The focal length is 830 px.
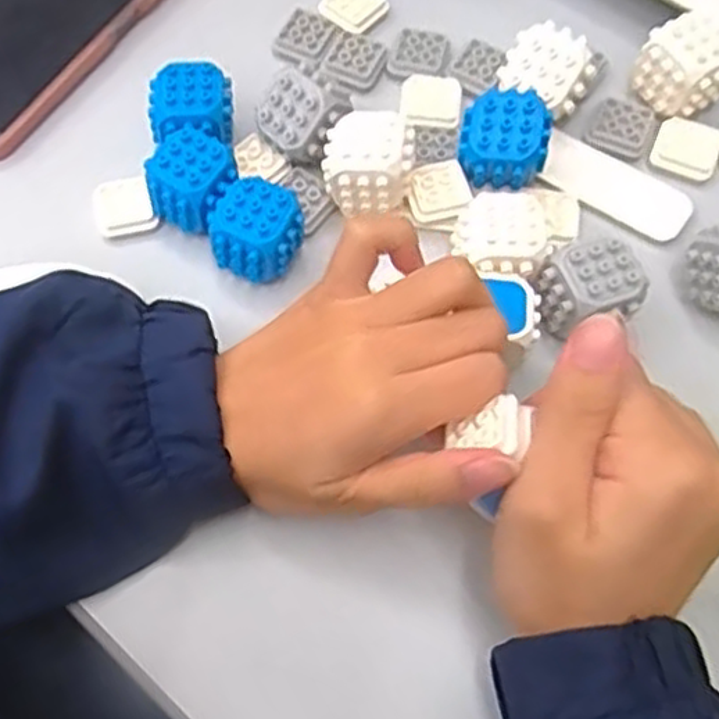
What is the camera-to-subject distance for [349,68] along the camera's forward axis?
1.424 ft

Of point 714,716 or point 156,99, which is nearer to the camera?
point 714,716

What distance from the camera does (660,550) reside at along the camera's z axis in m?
0.264

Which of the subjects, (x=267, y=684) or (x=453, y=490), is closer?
(x=453, y=490)

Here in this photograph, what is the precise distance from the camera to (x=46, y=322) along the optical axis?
1.011 feet

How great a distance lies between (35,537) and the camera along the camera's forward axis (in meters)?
0.290

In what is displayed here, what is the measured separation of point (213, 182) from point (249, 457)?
131mm

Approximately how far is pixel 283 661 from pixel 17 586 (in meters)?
0.110

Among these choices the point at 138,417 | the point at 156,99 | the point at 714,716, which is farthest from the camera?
the point at 156,99

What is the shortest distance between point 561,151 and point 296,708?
0.277m

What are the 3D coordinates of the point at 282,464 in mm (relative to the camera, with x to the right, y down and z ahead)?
(-28, 38, 293)

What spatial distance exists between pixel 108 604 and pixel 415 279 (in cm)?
17.1

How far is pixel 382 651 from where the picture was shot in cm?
32.6

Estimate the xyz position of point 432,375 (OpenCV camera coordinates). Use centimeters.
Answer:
(2.3, 0.7, 28.7)

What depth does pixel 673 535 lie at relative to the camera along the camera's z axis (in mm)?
262

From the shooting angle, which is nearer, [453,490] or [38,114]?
[453,490]

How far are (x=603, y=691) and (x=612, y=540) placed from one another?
1.93 inches

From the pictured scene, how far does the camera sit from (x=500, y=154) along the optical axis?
38.4 centimetres

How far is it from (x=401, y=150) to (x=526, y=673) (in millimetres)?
215

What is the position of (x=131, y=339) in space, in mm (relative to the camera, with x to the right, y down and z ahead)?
(-89, -7, 317)

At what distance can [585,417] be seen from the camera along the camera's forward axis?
268mm

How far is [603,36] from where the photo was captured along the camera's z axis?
0.475 metres

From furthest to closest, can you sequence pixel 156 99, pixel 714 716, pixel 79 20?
pixel 79 20 > pixel 156 99 > pixel 714 716
